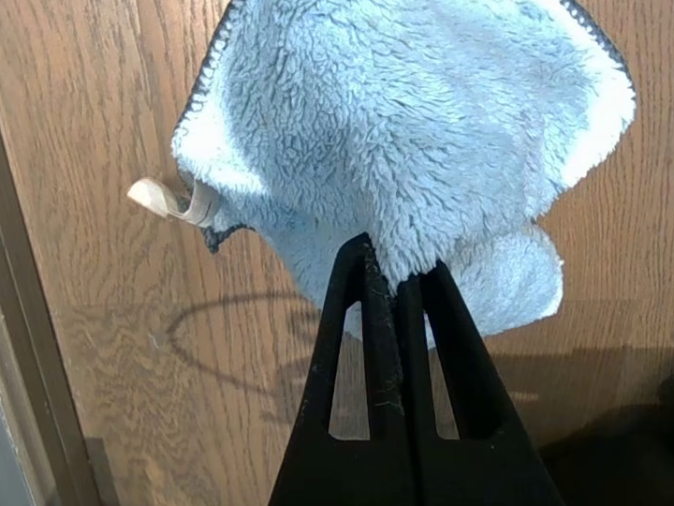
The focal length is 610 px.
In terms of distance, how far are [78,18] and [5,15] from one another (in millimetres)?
50

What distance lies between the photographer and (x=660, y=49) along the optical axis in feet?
1.410

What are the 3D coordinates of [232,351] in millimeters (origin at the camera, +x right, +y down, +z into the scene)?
(-93, 88, 535)

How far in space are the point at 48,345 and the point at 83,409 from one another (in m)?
0.083

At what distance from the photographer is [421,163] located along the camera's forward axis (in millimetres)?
124

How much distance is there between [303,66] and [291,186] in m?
0.030

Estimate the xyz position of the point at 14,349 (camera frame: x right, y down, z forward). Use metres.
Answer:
(-0.251, 0.075, 0.467)

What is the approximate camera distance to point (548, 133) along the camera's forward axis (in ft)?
0.503

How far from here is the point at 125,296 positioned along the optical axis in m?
0.513

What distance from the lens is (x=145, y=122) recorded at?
453 millimetres

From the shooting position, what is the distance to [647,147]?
1.501 ft

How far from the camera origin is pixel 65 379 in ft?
1.796

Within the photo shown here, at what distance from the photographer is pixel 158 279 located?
50.7cm

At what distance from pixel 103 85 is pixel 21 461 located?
12.32 inches

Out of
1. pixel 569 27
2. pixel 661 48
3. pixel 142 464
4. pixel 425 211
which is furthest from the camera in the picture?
pixel 142 464

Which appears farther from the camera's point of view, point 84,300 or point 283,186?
point 84,300

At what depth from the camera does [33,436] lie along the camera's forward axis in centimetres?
50.0

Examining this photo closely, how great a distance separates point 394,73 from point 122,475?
58.4 cm

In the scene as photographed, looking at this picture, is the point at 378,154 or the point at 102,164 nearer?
the point at 378,154

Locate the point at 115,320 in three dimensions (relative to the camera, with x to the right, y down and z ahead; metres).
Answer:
(-0.192, 0.059, 0.523)

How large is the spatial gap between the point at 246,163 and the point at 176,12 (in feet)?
1.044

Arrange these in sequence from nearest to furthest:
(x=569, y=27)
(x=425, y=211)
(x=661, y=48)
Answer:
1. (x=425, y=211)
2. (x=569, y=27)
3. (x=661, y=48)
